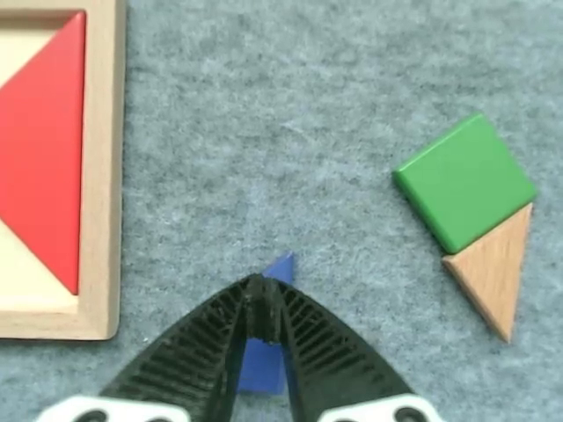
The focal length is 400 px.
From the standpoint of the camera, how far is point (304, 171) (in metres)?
0.141

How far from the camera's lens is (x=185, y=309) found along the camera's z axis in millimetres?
140

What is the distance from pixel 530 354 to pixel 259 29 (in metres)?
0.149

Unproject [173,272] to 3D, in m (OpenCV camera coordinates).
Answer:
(-0.042, 0.022, 0.140)

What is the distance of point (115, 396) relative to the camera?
0.255 feet

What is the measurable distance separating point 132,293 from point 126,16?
0.098m

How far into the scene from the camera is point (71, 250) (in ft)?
0.429

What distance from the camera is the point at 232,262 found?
140 mm

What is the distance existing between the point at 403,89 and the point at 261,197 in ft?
0.207

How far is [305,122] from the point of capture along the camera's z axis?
14.1 centimetres

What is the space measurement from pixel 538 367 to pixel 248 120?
134 mm

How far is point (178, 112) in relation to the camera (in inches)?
5.55

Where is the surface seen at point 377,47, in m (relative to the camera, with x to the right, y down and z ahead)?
(0.030, -0.058, 0.141)

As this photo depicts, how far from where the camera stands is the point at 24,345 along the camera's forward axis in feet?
0.458

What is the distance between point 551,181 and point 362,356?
10.0cm

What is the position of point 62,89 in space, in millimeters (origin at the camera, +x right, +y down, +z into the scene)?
(-75, -40, 131)

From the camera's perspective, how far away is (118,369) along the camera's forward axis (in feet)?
0.461

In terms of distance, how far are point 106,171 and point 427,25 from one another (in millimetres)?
122
